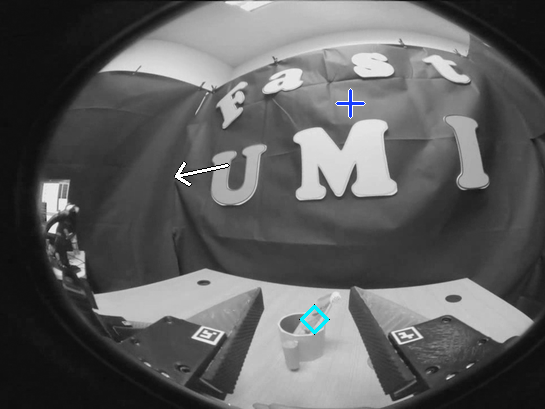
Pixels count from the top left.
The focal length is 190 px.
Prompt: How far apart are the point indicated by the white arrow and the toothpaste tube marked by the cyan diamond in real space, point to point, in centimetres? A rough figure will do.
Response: distance from the point indicated by the white arrow to the toothpaste tube marked by the cyan diamond is roughly 112 centimetres

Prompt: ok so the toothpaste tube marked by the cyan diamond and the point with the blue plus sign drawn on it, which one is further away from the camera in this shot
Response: Comparing the toothpaste tube marked by the cyan diamond with the point with the blue plus sign drawn on it, the object at greater depth is the point with the blue plus sign drawn on it.

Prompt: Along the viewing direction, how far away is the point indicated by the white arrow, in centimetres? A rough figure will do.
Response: The point indicated by the white arrow has a depth from the camera of 102 centimetres.

